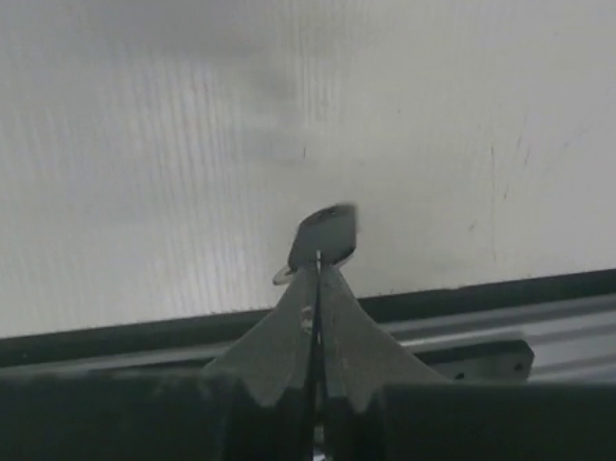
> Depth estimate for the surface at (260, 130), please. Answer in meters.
Depth: 0.229 m.
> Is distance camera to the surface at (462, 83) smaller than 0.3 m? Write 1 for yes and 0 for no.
1
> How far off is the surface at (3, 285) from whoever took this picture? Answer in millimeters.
That's 248 mm.
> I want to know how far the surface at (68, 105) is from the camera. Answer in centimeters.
That's 20.9 cm.
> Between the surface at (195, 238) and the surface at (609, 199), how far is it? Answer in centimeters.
21.9 cm
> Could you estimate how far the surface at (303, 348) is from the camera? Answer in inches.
Roughly 3.4 in.
